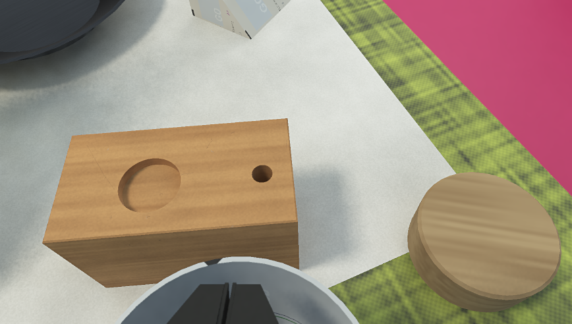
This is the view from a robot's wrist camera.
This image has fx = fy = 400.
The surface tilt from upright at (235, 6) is 39 degrees.
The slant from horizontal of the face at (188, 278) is 88 degrees.
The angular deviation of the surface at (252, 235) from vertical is 0 degrees.
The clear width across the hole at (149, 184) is 2 cm.
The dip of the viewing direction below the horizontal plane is 57 degrees.
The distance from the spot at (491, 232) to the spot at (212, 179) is 10 cm.
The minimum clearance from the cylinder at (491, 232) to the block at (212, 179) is 5 cm.
